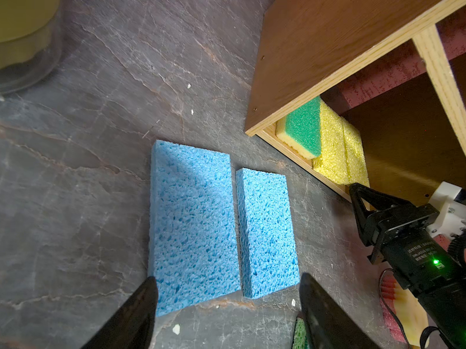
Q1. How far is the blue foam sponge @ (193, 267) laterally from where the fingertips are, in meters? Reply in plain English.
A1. Laterally, the blue foam sponge @ (193, 267) lies away from the gripper tips by 0.026 m to the left.

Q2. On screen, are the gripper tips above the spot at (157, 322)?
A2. Yes.

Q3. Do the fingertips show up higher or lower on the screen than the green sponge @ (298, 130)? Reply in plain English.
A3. The fingertips are lower in the shot.

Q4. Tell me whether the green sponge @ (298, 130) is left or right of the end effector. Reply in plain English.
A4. To bring the tool in line with the green sponge @ (298, 130), nudge it right.

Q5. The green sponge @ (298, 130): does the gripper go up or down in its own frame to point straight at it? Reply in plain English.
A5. To aim directly at the green sponge @ (298, 130), the end effector must shift, in its own frame, up.

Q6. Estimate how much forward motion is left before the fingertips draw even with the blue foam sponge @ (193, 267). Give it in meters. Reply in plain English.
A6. In the gripper's forward direction, the gap from the tips to the blue foam sponge @ (193, 267) measures 0.046 m.

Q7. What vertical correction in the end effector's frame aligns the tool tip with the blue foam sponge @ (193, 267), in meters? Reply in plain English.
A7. The up/down offset of the blue foam sponge @ (193, 267) from the tool axis, in gripper coordinates, is 0.042 m down.

